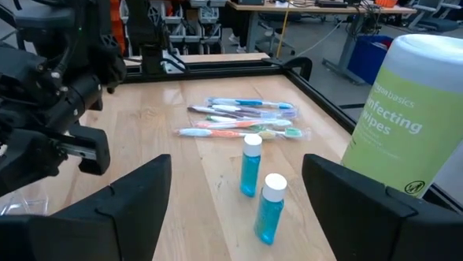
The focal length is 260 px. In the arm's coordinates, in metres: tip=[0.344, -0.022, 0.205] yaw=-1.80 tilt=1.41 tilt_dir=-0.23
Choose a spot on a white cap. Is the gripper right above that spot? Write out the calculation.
White cap: at (272, 192)
Going straight down, the gripper lands: below the image
Offset right in the image ≈ 0.056 m
Offset up in the image ≈ 0.104 m
Image right, in the arm's axes = (cos(yaw), sin(yaw)) = (cos(-1.80), sin(-1.80)) = (-0.227, -0.974)
Image up, in the arm's axes = (-sin(yaw), cos(yaw)) = (0.974, -0.227)
Move = offset right * image right + offset up * image up = 0.056 * (-0.227, -0.974) + 0.104 * (0.974, -0.227) = (0.089, -0.078) m
New position = tip + move = (0.344, -0.022) + (0.089, -0.078) = (0.433, -0.100) m
Length of the move = sqrt(0.089^2 + (-0.078)^2) = 0.118 m
Lined up (within 0.02 m)? 0.118 >= 0.02, so no
